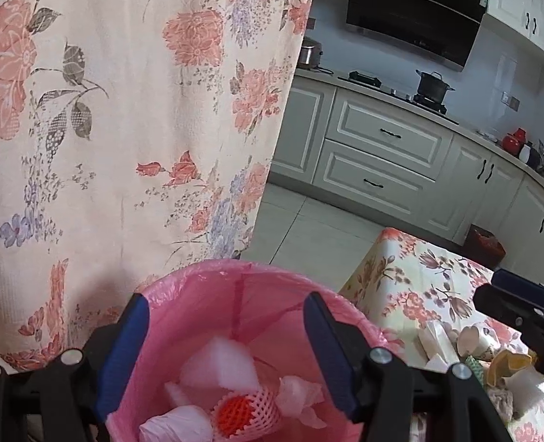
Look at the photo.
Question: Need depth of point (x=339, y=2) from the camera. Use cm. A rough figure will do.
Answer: Around 171 cm

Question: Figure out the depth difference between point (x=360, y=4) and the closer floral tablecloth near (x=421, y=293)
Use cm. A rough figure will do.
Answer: Around 111 cm

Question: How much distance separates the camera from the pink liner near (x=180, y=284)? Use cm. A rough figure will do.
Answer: Around 26 cm

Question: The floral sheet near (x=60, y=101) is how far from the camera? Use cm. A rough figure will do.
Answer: Around 15 cm

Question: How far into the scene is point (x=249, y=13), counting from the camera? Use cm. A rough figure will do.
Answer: Around 35 cm

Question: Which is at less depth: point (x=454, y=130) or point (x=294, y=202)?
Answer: Point (x=454, y=130)

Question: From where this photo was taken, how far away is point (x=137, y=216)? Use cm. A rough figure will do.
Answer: Around 30 cm

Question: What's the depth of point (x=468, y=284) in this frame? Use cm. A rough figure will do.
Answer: Around 48 cm

